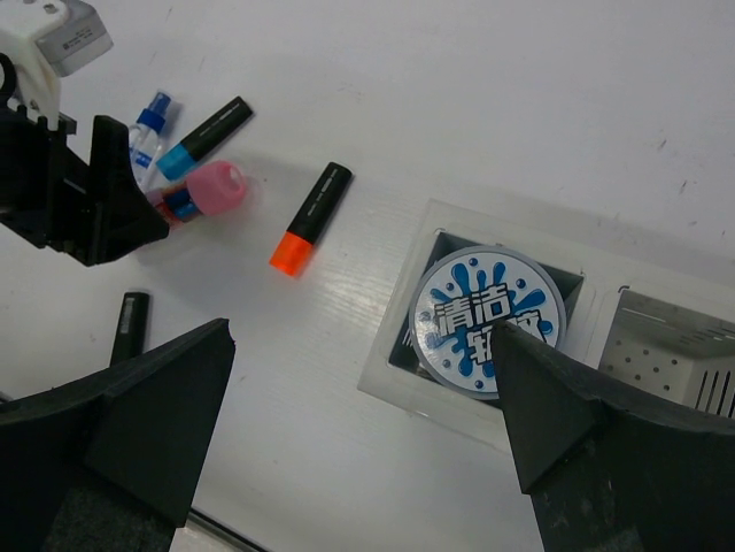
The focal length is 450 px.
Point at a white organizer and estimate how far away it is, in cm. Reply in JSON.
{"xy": [651, 324], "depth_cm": 25.3}
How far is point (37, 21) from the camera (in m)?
0.24
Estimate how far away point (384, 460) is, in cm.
33.9
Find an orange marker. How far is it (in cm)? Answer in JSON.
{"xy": [294, 250], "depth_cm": 37.8}
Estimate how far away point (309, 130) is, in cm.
41.7
